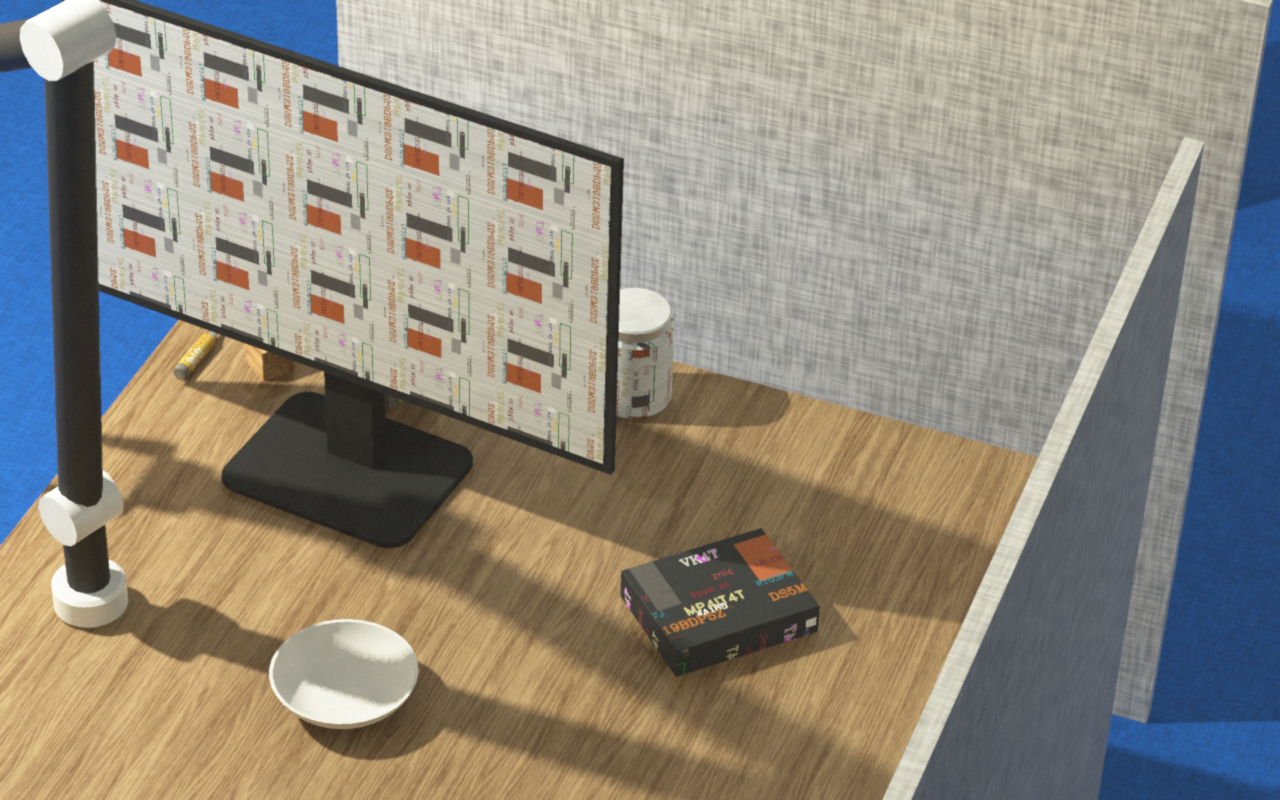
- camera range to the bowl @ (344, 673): 3.31 m
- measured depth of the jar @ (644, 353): 3.56 m
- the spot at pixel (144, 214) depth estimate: 3.45 m
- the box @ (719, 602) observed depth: 3.36 m
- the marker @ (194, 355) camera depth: 3.65 m
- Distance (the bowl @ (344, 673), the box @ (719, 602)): 0.37 m
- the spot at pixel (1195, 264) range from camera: 3.74 m
